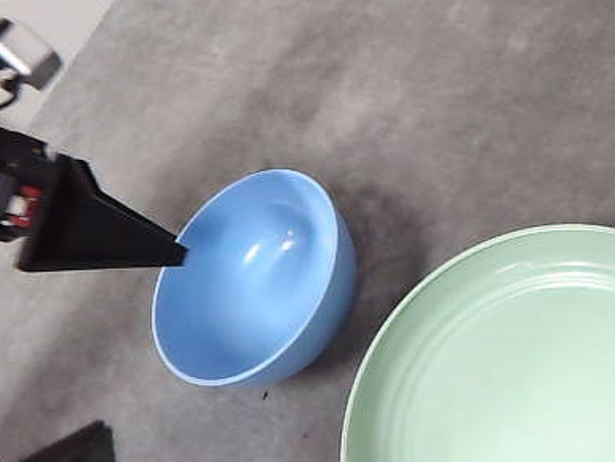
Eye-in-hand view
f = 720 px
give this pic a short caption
gripper reaching for tableware

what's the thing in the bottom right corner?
a pale green plate

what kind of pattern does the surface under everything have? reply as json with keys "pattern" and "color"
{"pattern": "mottled", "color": "grey"}

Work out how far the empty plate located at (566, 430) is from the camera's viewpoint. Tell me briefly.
Somewhere near 31.4 cm.

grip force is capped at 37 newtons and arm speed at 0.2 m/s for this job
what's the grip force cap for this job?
the grip force is capped at 37 newtons.

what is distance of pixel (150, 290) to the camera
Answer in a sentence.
I'd say 55.2 cm.

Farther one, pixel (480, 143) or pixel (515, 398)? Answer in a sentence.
Pixel (480, 143) is the more distant one.

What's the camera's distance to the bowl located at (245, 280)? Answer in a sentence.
That's 47.8 cm.

